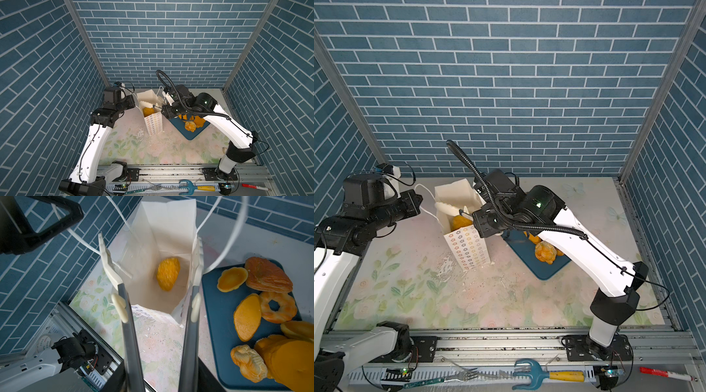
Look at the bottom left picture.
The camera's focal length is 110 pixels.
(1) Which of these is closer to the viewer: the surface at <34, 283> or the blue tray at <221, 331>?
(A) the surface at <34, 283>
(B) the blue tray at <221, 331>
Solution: B
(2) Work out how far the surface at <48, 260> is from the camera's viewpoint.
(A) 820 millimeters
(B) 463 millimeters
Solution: B
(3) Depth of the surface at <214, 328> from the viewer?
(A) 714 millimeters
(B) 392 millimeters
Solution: B
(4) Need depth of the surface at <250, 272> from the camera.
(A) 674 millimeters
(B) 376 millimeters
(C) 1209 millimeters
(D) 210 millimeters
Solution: B
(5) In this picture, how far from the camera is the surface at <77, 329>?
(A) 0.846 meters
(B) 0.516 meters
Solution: B
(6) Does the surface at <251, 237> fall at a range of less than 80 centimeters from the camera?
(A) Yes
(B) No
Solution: A
